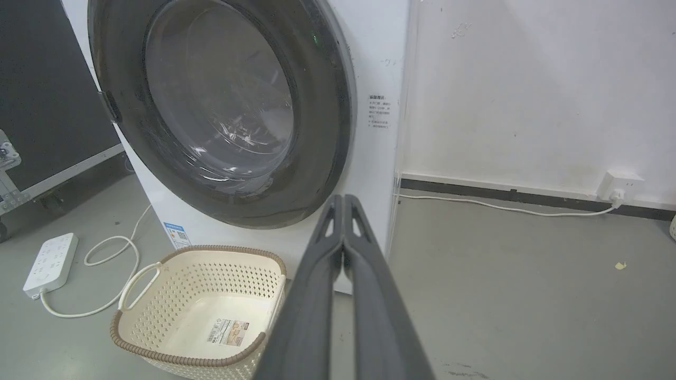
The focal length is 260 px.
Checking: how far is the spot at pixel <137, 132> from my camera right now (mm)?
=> Its depth is about 499 mm.
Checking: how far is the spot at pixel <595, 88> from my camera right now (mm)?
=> Its depth is about 683 mm.
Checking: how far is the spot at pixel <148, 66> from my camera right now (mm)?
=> Its depth is about 453 mm.
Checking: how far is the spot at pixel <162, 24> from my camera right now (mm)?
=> Its depth is about 403 mm.
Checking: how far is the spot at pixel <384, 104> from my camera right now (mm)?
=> Its depth is about 356 mm.
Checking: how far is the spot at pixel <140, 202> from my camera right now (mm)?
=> Its depth is about 1047 mm.
